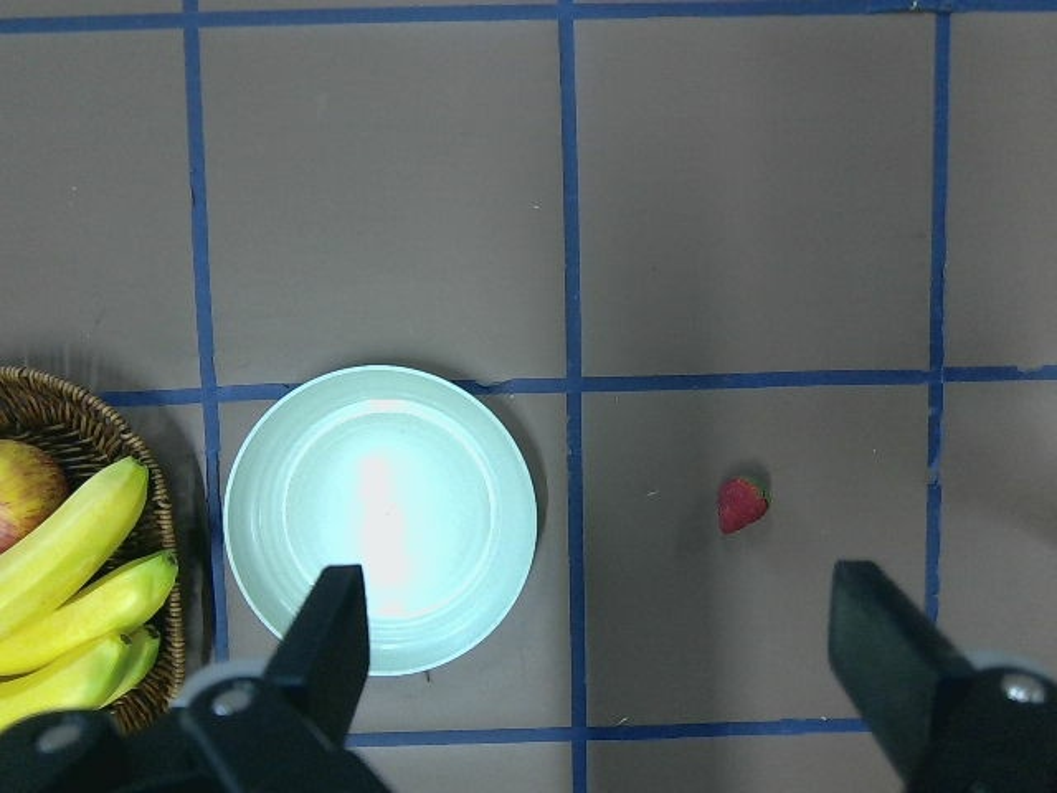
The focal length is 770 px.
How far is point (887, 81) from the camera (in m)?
0.493
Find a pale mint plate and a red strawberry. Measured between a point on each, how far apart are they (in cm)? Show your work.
Pale mint plate: pixel (380, 470), depth ≈ 50.5 cm
Red strawberry: pixel (744, 499), depth ≈ 49.4 cm
Gap in the image plane ≈ 23.5 cm
Depth gap = 50.5 − 49.4 = 1.1 cm
Straight-line distance = √(gap in the image plane² + depth gap²) = √(23.5² + 1.1²) = 23.5 cm
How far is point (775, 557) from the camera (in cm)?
51.6
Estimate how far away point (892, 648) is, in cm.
11.9
